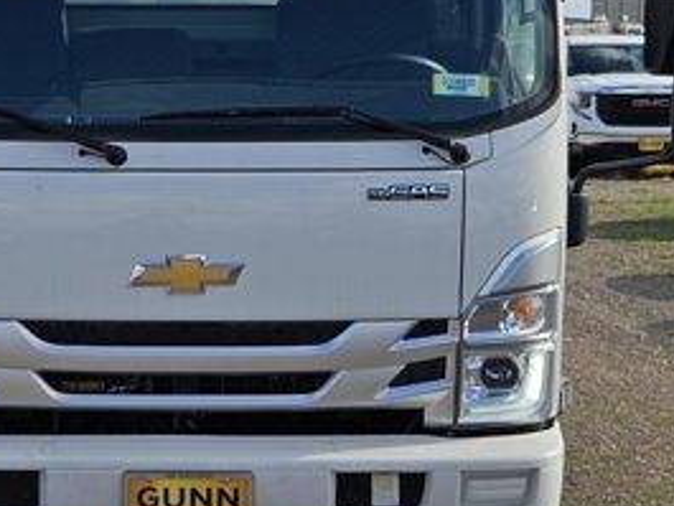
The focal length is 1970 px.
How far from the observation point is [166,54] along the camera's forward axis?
549cm

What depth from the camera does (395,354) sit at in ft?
17.5

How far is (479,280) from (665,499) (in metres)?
2.66

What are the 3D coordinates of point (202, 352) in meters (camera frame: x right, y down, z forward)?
(-0.36, 0.27, 5.25)

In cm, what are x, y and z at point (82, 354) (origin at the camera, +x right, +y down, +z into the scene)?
(-68, 27, 524)

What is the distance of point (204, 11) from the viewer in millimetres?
5698

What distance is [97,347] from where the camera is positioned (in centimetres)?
525

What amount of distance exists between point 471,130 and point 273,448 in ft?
3.33

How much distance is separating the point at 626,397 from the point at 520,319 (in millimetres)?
4510

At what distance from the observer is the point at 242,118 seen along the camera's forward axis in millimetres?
5304

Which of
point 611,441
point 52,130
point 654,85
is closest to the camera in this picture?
point 52,130

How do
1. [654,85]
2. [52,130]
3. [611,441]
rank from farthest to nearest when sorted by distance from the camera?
[654,85] > [611,441] > [52,130]

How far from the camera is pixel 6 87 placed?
5.37m

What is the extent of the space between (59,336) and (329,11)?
1206 millimetres

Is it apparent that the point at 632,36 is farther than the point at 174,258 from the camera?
Yes

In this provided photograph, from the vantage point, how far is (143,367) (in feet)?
17.2

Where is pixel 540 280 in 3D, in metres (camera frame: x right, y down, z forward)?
(0.55, 0.07, 5.43)

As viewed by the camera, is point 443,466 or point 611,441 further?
point 611,441

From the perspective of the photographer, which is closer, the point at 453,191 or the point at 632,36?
the point at 453,191

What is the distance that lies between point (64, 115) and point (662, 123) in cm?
1860

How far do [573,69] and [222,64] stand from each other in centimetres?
2011

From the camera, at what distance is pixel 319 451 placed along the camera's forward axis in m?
5.32

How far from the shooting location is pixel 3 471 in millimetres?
5237
